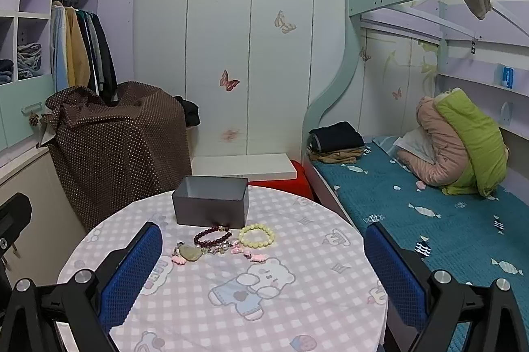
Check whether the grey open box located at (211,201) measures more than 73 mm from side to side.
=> yes
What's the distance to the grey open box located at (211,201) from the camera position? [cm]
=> About 45.8 cm.
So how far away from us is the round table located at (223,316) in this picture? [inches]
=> Roughly 11.3 in.
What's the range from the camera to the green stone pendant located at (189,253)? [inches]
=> 15.6 in from the camera.
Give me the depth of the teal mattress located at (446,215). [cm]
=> Looks like 90.7 cm.
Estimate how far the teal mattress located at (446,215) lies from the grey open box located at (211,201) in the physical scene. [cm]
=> Roughly 106.2 cm in a straight line.
